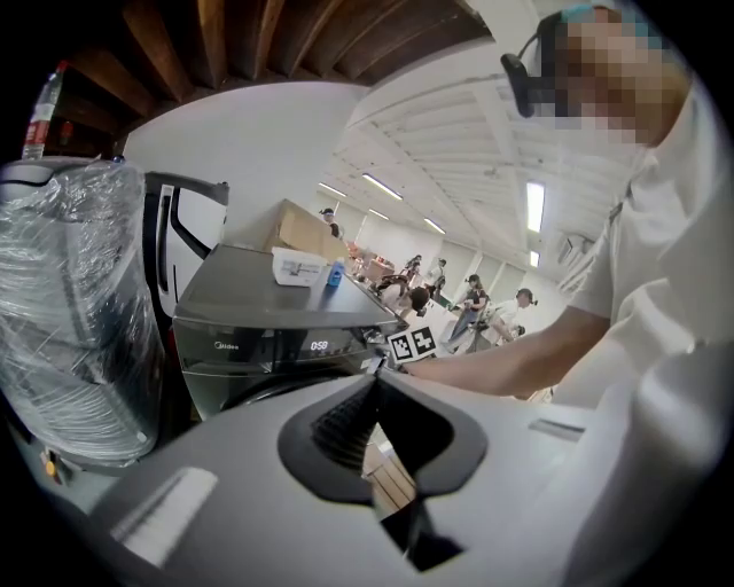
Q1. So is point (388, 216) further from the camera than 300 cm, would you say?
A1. yes

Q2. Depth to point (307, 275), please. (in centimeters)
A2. 52.3 cm

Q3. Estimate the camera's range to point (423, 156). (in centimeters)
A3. 223.3 cm

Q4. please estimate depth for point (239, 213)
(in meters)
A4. 1.166 m

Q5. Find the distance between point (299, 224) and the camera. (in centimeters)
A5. 105.7 cm

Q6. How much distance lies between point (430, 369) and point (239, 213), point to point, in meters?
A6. 1.689 m

